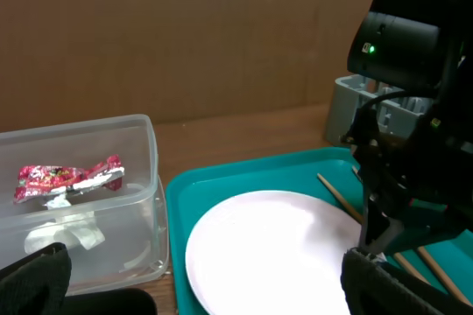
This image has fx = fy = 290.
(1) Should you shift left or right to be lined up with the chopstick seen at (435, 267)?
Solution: right
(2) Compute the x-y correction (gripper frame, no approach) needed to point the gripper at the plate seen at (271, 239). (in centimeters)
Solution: 7.0 right, then 14.3 down
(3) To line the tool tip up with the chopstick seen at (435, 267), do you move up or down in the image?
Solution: down
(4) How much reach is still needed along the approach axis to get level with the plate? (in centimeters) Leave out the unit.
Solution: 16.9
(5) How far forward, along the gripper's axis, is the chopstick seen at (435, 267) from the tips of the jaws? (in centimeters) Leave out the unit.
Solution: 12.3
